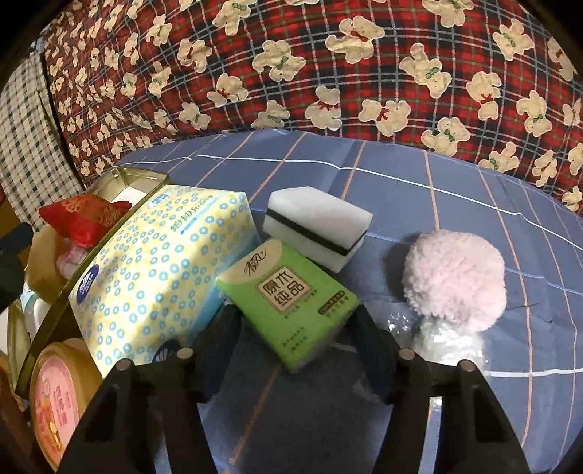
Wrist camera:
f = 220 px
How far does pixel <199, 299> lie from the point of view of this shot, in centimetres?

Pixel <199, 299> sits about 11.1 cm away.

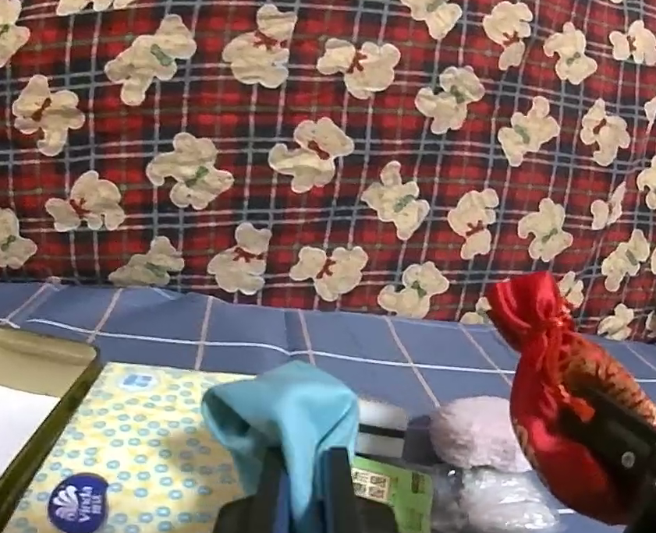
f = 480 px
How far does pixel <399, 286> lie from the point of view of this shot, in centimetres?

Pixel <399, 286> sits about 50.6 cm away.

